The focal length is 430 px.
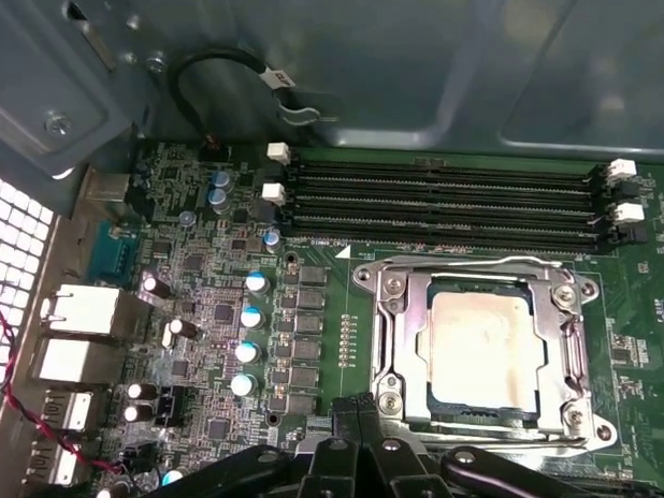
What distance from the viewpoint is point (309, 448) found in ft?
0.375

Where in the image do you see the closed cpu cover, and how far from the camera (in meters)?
(477,348), 0.165 meters

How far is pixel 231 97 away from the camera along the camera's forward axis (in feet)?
0.579

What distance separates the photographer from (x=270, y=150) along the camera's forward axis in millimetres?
185

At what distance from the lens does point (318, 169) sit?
0.196 m

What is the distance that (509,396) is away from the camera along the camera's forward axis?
159mm

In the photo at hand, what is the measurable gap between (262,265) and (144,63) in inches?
3.56

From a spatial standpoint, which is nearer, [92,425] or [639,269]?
[92,425]

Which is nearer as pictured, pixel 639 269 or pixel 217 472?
pixel 217 472

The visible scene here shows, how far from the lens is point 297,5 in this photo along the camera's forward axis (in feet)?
0.446

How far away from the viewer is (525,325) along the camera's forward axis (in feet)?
0.549

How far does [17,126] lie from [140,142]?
82 millimetres

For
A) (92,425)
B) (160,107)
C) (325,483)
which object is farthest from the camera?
(160,107)

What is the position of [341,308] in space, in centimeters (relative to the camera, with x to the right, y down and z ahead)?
(0.4, 2.5, 17.9)

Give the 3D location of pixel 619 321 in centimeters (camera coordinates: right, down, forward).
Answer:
(11.8, 3.0, 17.4)

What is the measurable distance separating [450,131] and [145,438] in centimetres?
18.0

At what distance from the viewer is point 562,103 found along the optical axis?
0.550 feet

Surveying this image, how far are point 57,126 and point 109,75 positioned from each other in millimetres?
23
